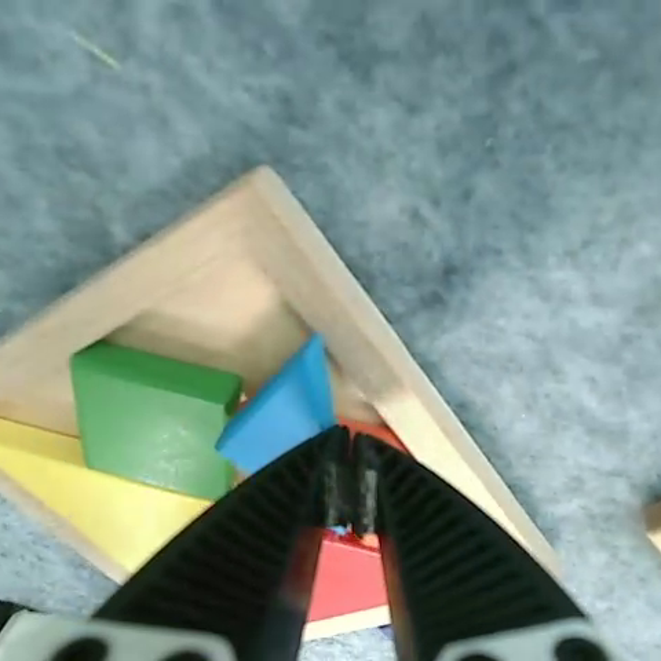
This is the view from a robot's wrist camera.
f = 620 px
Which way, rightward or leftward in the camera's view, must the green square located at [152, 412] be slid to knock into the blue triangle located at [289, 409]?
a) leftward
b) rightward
b
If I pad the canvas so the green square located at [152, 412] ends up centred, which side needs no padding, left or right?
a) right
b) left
a
